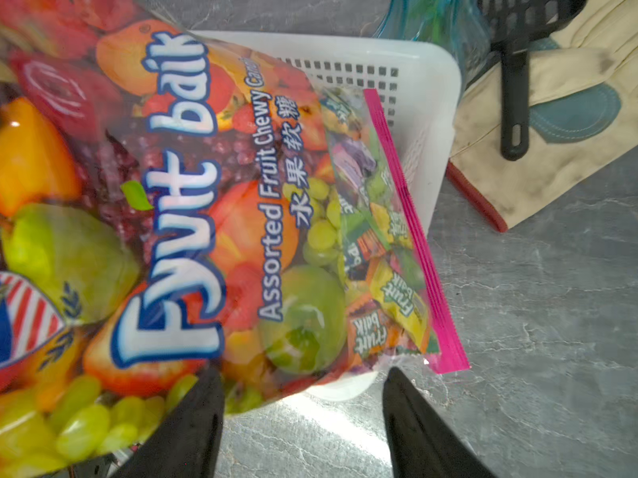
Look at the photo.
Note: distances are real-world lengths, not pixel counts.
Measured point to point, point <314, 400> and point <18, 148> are 29.8 cm apart.
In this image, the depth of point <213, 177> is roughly 10.8 cm.
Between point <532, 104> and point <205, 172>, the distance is 31.8 cm.
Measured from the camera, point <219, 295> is 9.4 cm away.
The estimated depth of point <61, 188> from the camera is 8.4 cm.
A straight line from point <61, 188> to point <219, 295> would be 6.3 cm long.
